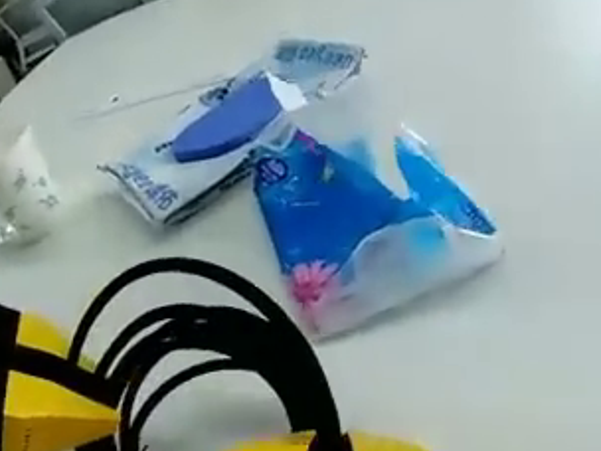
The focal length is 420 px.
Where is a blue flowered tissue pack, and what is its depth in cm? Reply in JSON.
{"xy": [358, 248], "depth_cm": 17.9}
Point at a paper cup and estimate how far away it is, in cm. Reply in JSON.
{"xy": [12, 179], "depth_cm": 26.2}
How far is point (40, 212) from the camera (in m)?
0.295
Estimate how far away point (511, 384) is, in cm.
16.7
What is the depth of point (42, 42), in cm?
217.2
